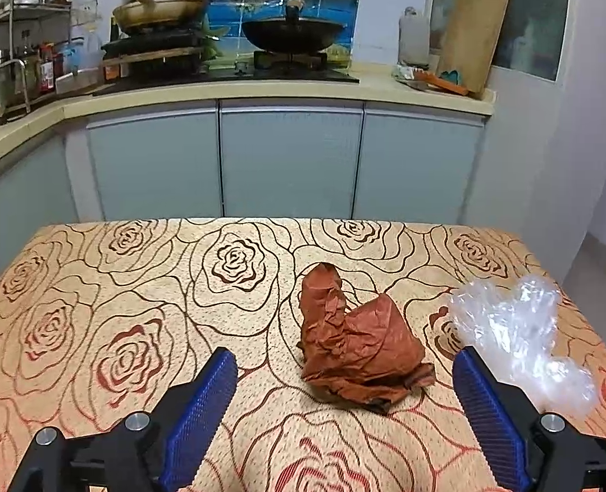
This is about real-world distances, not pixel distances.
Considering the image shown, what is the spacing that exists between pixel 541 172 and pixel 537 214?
120mm

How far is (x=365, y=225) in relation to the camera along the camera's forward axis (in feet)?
1.294

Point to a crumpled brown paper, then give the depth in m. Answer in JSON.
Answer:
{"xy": [362, 344], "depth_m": 0.179}

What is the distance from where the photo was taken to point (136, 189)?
0.849 metres

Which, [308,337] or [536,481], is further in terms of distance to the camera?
[308,337]

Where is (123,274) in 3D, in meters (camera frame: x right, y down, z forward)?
(-0.178, 0.025, 0.309)

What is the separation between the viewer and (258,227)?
1.242ft

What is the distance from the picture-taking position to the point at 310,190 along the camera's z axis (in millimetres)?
930

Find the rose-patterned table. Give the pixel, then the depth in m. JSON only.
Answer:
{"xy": [117, 296], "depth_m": 0.282}

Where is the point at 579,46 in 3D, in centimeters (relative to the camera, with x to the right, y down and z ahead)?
(60.4, -47.5, 49.7)

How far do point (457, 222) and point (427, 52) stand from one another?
68.4 centimetres

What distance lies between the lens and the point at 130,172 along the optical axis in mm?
822

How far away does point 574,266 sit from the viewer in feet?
4.954

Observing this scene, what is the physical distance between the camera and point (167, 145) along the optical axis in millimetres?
803

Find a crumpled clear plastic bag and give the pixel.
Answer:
(522,335)

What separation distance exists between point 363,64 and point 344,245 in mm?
1158

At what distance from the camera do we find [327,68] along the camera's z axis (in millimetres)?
1114

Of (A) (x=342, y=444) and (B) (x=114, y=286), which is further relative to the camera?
(B) (x=114, y=286)

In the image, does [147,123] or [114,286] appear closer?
[114,286]

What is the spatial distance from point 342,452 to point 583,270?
2026mm
